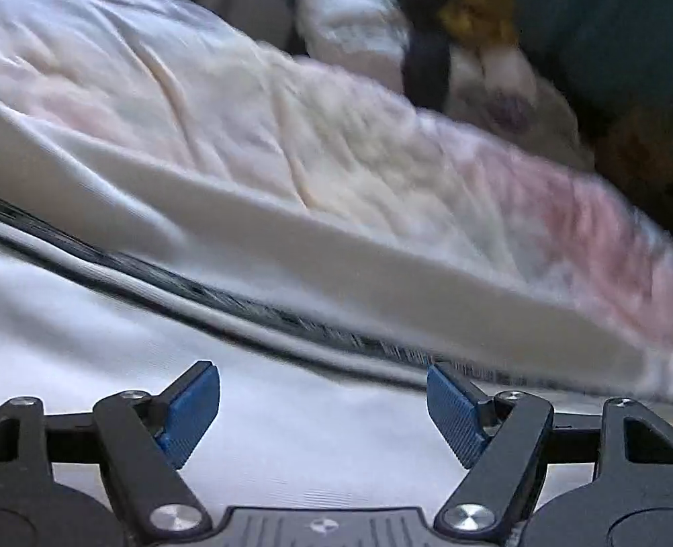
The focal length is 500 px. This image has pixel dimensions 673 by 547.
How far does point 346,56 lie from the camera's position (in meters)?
1.054

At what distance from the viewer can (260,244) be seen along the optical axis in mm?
349

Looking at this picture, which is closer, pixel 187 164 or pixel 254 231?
pixel 254 231

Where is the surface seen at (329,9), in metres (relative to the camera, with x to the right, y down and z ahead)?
(-0.015, -0.634, 1.088)

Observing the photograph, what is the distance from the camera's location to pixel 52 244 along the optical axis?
26.2 cm

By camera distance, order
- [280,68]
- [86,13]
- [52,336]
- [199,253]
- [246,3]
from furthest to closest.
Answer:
[246,3], [280,68], [86,13], [199,253], [52,336]

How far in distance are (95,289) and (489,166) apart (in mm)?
535

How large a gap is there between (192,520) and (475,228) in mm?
541

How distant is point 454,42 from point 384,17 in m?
0.192

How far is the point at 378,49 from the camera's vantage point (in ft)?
3.579

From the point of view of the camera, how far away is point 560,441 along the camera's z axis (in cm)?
9.3

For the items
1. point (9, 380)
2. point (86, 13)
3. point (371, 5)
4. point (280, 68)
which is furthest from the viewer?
point (371, 5)

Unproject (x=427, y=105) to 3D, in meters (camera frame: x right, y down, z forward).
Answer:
(0.220, -0.399, 1.141)

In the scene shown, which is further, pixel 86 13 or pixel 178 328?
pixel 86 13

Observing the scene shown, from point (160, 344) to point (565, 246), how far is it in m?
0.568

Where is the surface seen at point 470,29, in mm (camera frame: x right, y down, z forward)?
(354, -633, 1166)

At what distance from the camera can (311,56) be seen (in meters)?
1.067

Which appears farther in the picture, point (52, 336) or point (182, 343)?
point (182, 343)

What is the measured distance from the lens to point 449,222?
1.829ft

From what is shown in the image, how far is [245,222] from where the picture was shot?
34.5cm

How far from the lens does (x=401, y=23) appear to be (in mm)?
1195

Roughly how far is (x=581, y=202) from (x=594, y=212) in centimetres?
2.9
